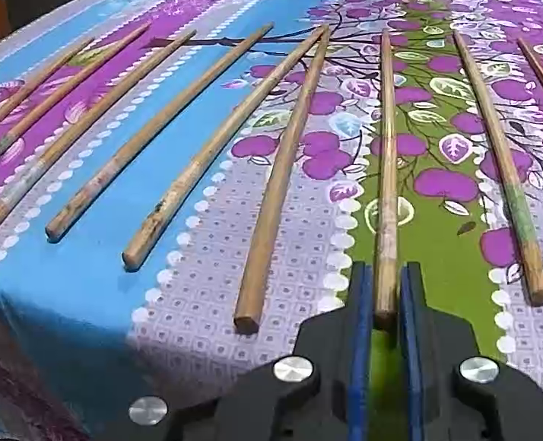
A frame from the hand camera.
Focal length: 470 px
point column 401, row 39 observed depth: 28.9 centimetres.
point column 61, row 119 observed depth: 25.5 centimetres.
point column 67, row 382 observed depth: 15.6 centimetres.
